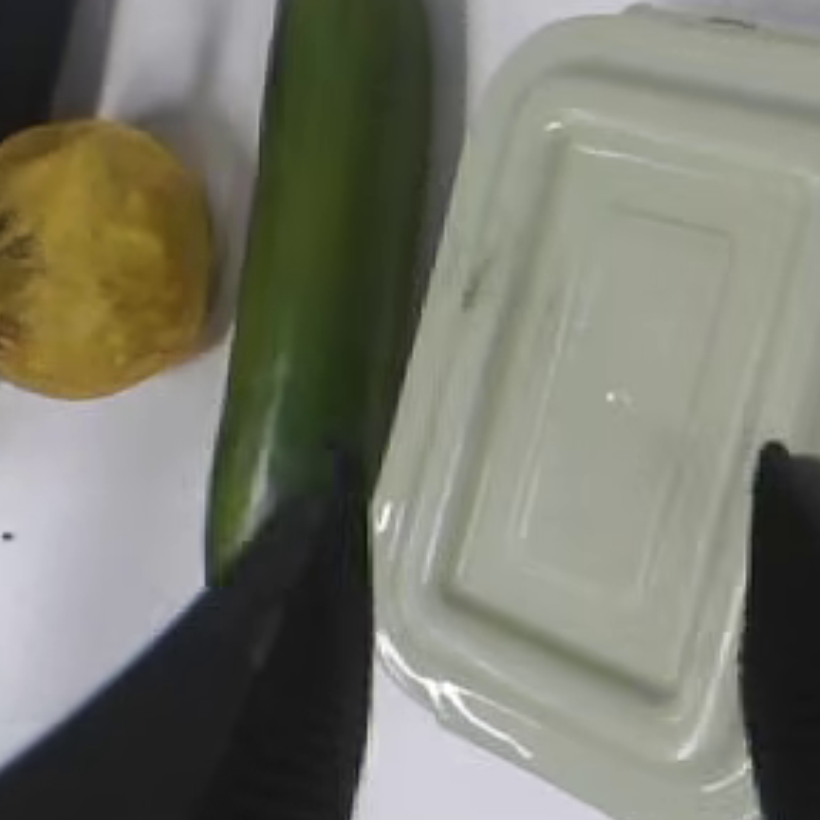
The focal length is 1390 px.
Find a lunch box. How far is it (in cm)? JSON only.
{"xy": [673, 414], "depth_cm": 24.9}
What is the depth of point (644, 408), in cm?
25.2
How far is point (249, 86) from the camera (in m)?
0.39
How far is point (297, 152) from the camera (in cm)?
32.7
